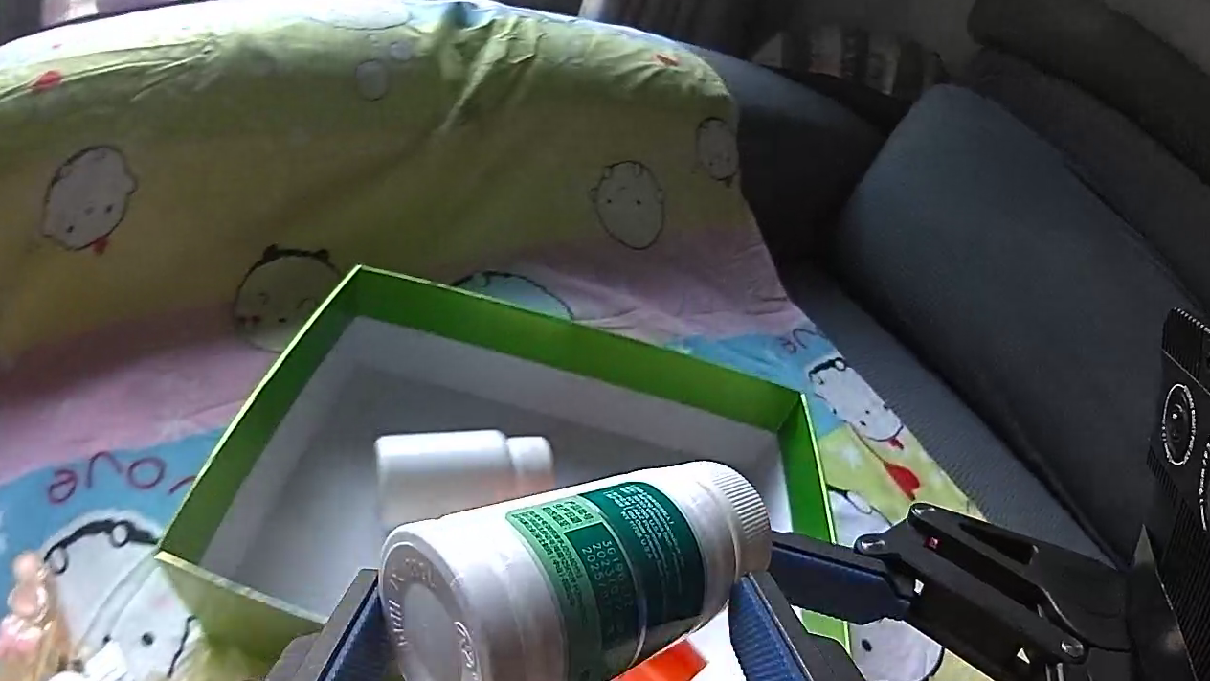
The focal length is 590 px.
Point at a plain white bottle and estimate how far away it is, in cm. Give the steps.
Location: (463, 465)
Endpoints: (378, 483), (552, 469)
Apparent span = sqrt((552 - 378)^2 + (483 - 469)^2) = 175 px
True span ≈ 8.5 cm
Depth = focal length * true span / apparent span = 590 * 8.5 / 175 = 28.7 cm
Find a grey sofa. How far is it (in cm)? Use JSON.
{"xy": [1031, 249], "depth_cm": 52.6}
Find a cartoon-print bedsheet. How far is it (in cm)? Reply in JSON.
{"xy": [284, 153], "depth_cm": 35.5}
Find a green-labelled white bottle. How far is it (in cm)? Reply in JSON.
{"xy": [572, 594], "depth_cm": 9.7}
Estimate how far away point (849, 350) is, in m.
0.590
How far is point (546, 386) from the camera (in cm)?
35.3
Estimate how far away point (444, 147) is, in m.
0.421
